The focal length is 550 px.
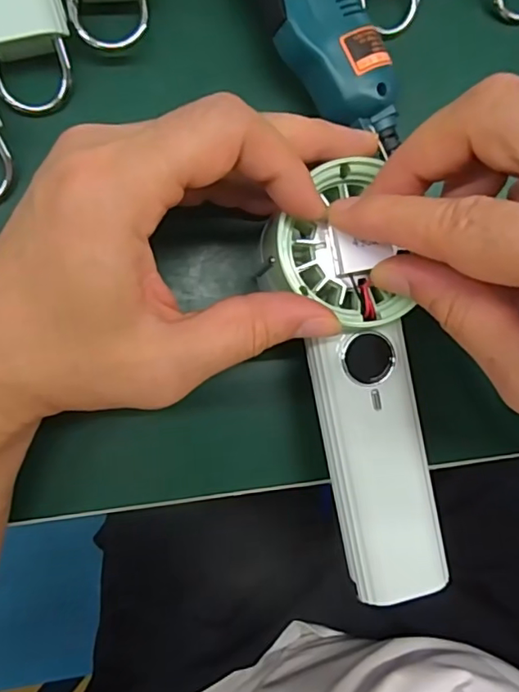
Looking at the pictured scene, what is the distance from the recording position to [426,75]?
0.962ft

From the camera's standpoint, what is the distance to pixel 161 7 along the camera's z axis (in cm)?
25.3

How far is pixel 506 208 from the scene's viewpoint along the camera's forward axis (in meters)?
0.154

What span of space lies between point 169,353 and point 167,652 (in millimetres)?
281

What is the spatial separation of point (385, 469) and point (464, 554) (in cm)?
23.5

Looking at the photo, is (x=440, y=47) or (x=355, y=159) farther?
(x=440, y=47)

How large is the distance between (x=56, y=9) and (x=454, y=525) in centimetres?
40.2

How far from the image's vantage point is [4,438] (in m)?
0.187

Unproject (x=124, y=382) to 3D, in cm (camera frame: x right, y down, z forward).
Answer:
(-4.2, 1.1, 17.1)

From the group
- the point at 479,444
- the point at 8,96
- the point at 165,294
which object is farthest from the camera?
the point at 479,444

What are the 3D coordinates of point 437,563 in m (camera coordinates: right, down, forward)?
(0.074, 0.090, 0.229)

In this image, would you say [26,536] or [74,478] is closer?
[74,478]

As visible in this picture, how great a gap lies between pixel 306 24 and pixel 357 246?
0.099 metres

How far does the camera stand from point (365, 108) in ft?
0.764

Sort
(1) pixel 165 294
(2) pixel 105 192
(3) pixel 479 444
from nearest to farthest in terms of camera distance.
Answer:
(2) pixel 105 192 < (1) pixel 165 294 < (3) pixel 479 444

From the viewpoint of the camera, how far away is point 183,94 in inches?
10.24

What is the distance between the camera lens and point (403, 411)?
22.5 centimetres

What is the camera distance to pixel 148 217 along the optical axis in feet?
0.524

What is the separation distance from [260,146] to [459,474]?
1.099 ft

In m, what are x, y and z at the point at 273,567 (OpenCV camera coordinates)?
(0.009, 0.154, 0.383)

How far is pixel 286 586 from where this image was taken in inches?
15.05

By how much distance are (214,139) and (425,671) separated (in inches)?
12.43

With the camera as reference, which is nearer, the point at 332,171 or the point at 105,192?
the point at 105,192
